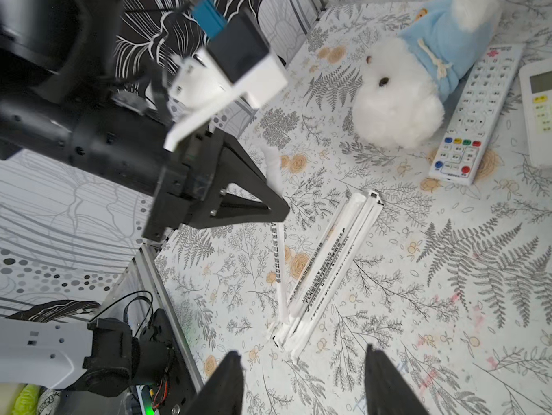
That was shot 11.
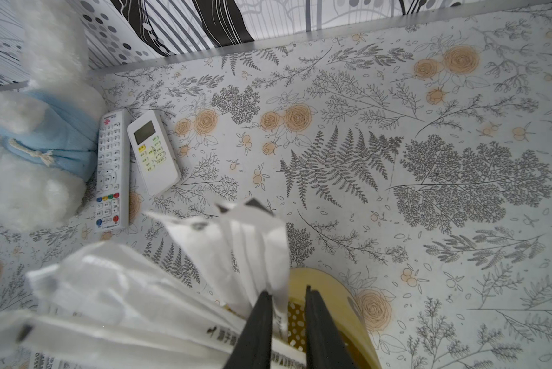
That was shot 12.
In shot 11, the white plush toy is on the right.
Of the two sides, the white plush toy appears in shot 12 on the left.
